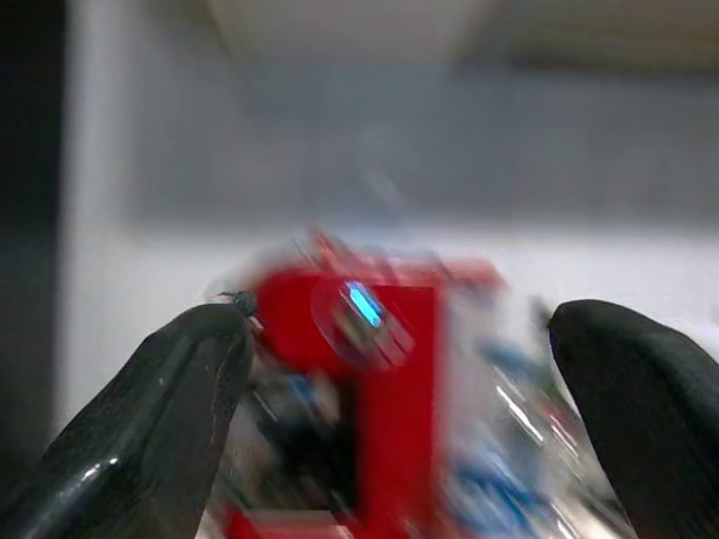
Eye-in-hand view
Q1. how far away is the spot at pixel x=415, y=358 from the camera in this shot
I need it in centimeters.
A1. 42.3

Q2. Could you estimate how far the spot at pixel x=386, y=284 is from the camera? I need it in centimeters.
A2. 42.1

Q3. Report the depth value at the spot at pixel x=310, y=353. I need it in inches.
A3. 16.5

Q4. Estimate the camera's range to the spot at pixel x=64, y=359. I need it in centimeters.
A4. 57.8

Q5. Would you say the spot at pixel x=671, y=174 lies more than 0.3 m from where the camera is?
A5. yes

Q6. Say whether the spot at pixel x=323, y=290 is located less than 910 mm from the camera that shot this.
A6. yes

